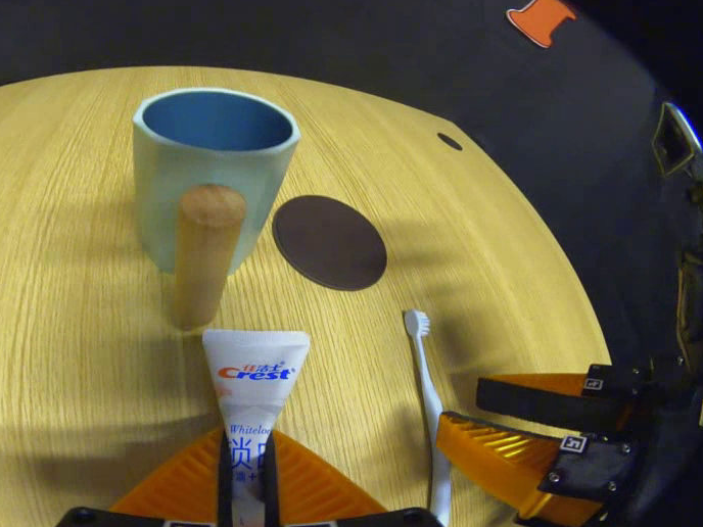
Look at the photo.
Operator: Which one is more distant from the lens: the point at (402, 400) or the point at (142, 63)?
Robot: point at (142, 63)
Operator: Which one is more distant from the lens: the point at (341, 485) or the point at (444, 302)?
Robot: point at (444, 302)
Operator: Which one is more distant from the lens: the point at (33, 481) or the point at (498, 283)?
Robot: point at (498, 283)
